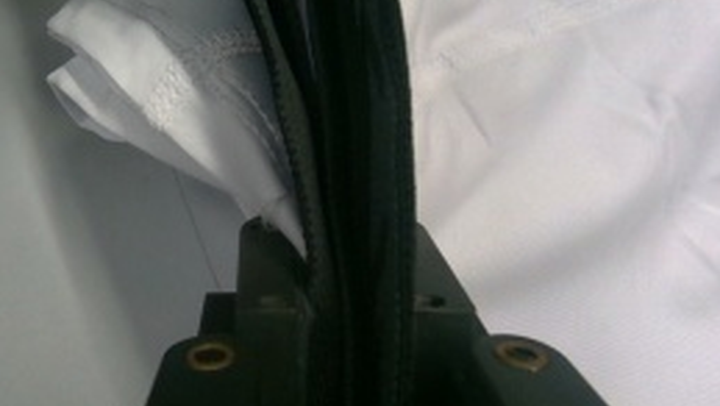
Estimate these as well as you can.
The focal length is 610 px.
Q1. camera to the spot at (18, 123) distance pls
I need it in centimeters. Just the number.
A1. 17.4

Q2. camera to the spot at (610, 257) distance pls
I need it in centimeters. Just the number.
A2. 20.8

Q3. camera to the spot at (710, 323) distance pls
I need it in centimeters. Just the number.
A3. 20.7

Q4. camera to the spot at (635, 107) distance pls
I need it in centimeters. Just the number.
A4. 23.9

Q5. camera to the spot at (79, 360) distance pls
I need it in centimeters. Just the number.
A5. 15.2

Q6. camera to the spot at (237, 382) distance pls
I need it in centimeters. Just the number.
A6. 6.5

